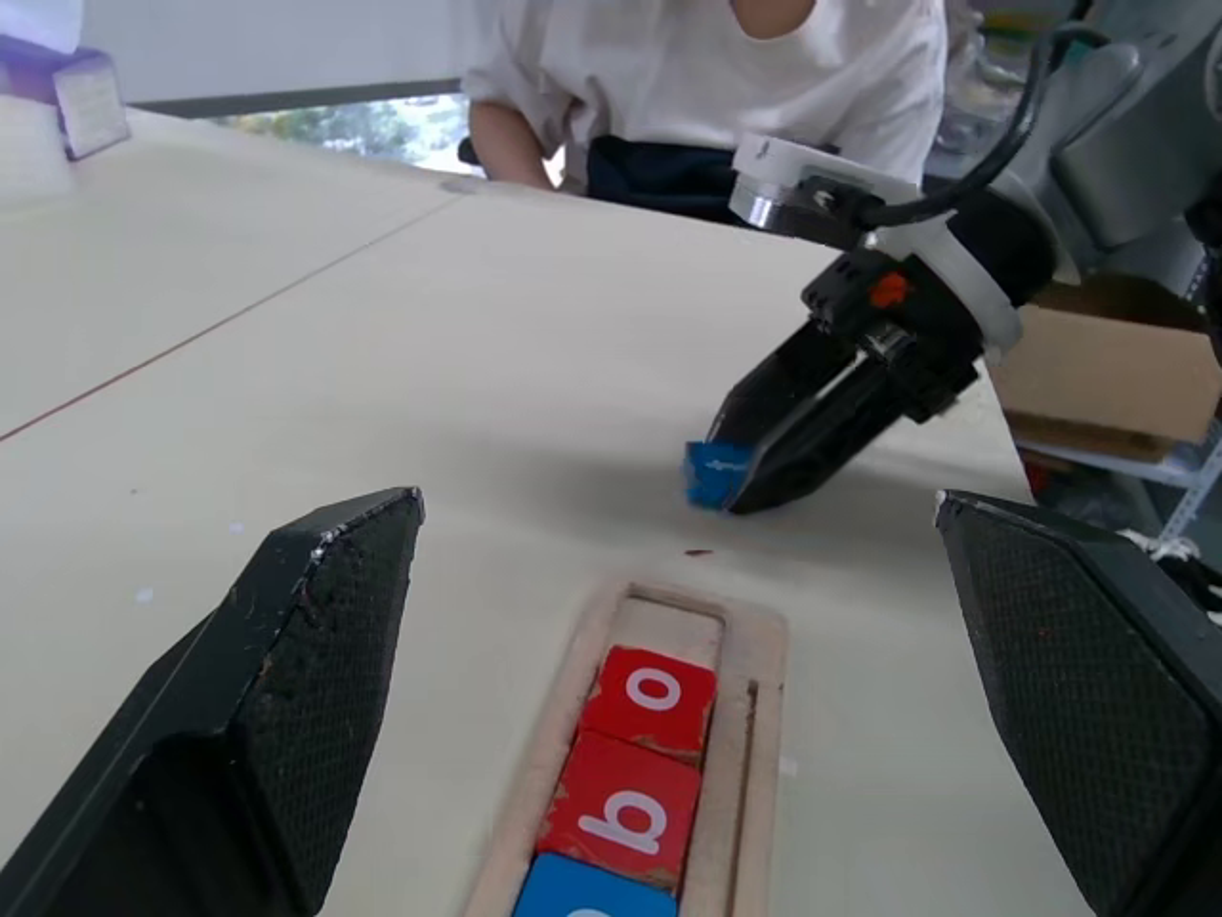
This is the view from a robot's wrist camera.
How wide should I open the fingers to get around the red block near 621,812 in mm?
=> 32 millimeters
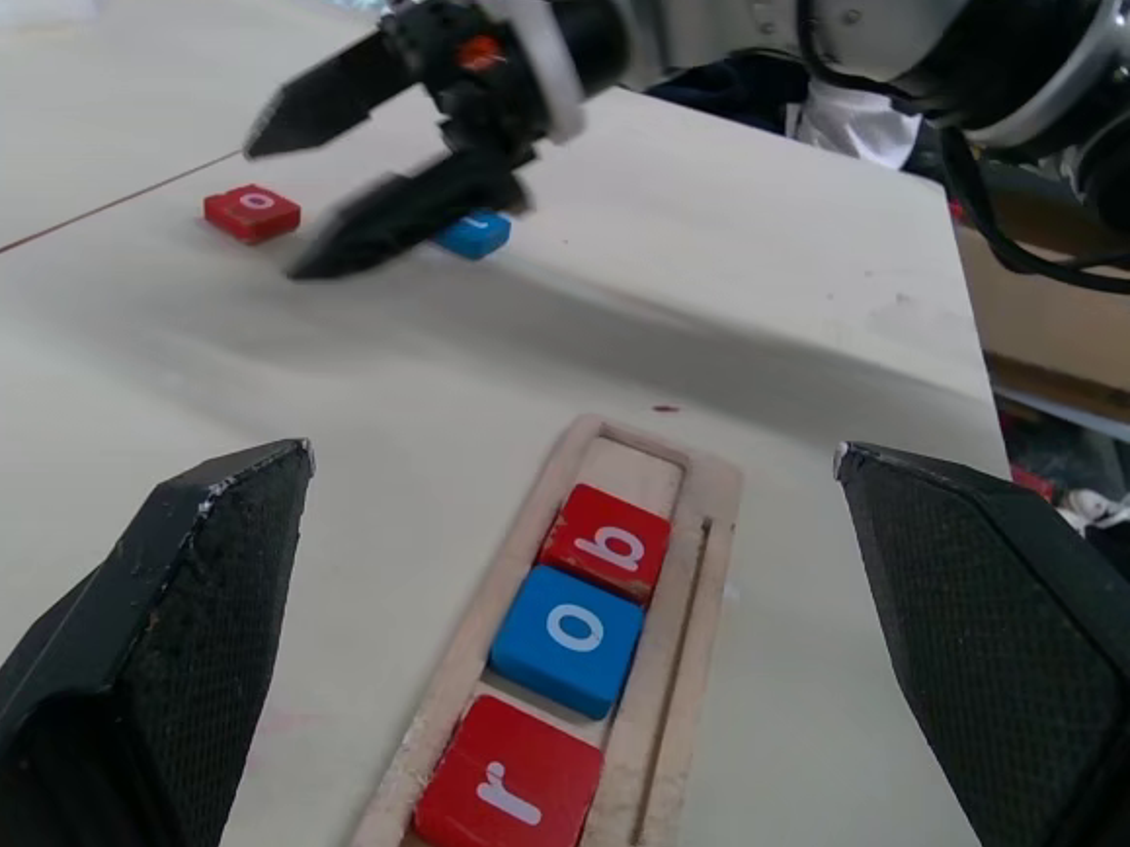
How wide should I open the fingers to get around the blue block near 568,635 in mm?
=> 33 millimeters
